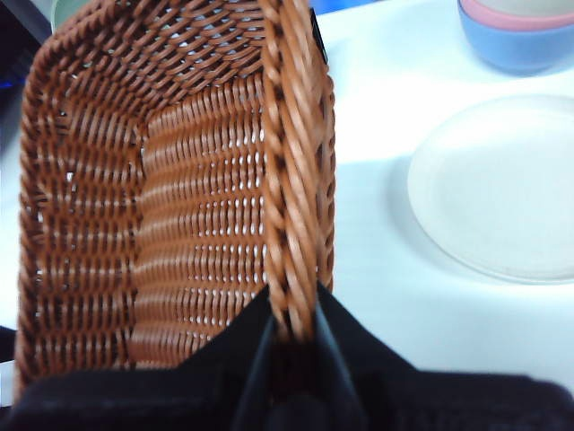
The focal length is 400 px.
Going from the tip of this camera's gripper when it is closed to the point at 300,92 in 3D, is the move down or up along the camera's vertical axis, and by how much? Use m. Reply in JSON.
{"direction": "up", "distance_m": 0.064}

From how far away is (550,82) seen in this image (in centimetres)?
44.1

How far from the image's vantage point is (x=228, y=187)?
218mm

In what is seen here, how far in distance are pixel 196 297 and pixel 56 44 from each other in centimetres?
15.6

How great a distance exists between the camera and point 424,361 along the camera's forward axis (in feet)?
1.073

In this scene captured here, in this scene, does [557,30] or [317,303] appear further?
[557,30]

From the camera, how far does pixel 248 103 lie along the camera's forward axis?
220 mm

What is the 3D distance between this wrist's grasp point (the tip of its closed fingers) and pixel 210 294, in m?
0.099

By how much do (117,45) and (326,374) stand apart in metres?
0.204

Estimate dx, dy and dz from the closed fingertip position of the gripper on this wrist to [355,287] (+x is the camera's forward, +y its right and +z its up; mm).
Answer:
(258, 57, -40)

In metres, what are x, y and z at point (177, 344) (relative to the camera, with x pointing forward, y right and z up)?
(0.218, -0.063, -0.070)

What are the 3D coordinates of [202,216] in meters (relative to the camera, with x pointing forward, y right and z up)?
(0.226, -0.051, -0.001)

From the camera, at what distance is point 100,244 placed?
247 millimetres

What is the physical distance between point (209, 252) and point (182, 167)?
59mm

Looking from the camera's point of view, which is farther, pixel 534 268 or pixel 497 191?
pixel 497 191

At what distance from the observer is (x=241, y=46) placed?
0.692 feet

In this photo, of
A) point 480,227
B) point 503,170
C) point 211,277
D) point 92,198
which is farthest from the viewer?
point 503,170

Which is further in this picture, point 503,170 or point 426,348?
point 503,170

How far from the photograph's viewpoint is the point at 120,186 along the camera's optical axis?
0.850 feet

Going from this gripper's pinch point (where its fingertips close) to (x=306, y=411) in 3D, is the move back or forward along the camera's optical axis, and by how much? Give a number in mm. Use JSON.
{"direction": "back", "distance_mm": 35}

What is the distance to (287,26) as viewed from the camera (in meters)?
0.119

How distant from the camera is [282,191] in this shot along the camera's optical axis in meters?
0.113

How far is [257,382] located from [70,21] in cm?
21.5

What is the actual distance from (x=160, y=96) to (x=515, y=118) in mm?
347

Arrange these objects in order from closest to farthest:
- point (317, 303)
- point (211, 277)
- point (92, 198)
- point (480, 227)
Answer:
point (317, 303), point (211, 277), point (92, 198), point (480, 227)

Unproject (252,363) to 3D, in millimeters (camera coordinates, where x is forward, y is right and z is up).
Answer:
(83, -9, -31)

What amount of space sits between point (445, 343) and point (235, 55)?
269mm
